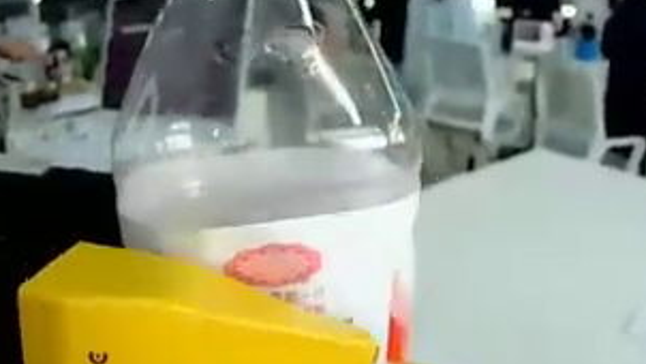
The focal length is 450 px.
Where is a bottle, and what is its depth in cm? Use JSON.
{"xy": [264, 153], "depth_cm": 6.7}
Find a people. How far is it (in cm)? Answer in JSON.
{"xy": [636, 41], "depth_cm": 186.3}
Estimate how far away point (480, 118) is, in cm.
228.8
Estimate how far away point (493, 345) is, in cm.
39.0
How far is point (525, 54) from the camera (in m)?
2.937
